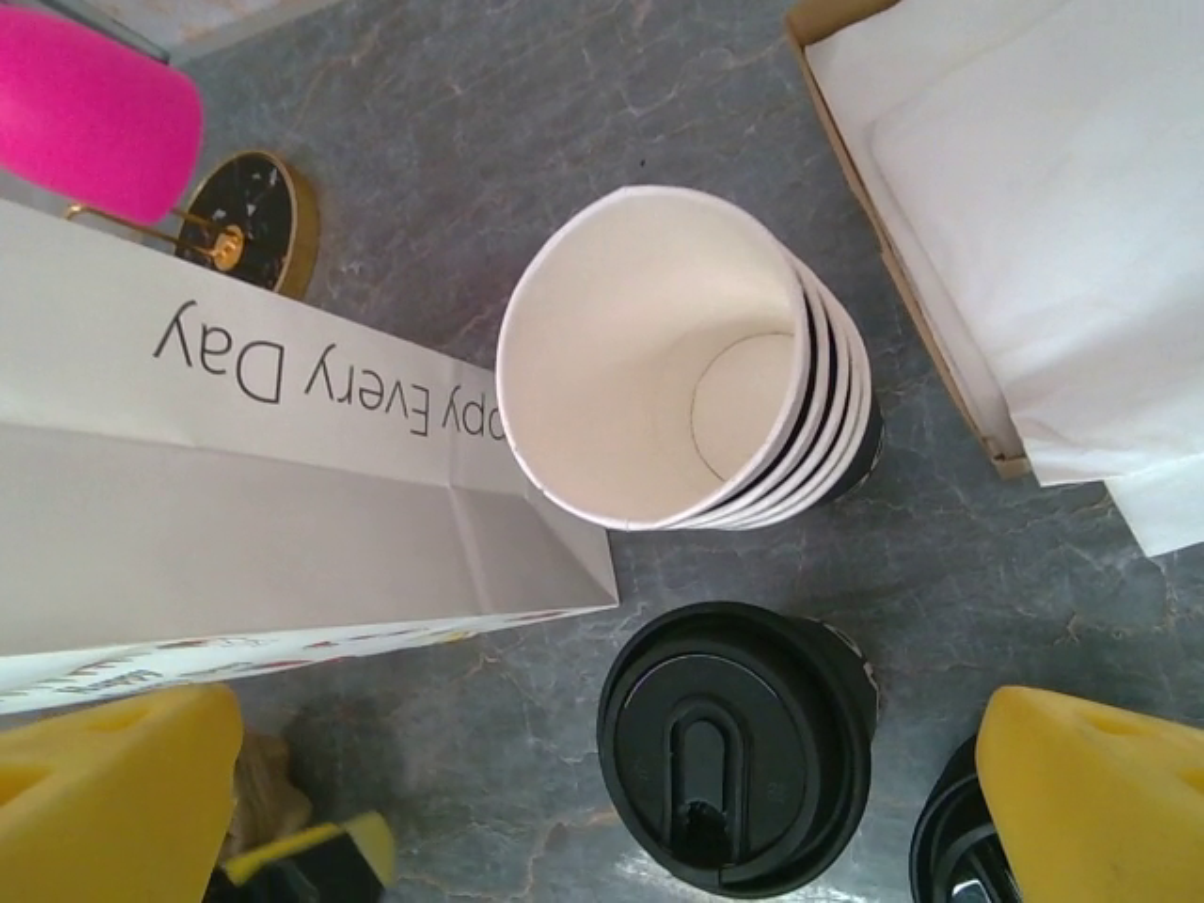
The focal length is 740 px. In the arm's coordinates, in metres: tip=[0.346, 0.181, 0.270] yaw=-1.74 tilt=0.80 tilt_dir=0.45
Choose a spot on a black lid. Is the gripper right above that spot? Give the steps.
Black lid: at (738, 744)
Where the gripper would land: (919, 615)
Gap right in the picture ≈ -0.034 m
Gap up in the picture ≈ -0.031 m
Picture right, in the arm's axes = (cos(yaw), sin(yaw)) = (cos(-1.74), sin(-1.74)) = (-0.168, -0.986)
Picture up, in the arm's axes = (-sin(yaw), cos(yaw)) = (0.986, -0.168)
Move = gap right * picture right + gap up * picture up = -0.034 * (-0.168, -0.986) + (-0.031) * (0.986, -0.168) = (-0.025, 0.039) m
New position = tip + move = (0.346, 0.181) + (-0.025, 0.039) = (0.321, 0.220) m
Distance to move = sqrt((-0.025)^2 + 0.039^2) = 0.046 m
Lined up (within 0.02 m)? 0.046 >= 0.02, so no
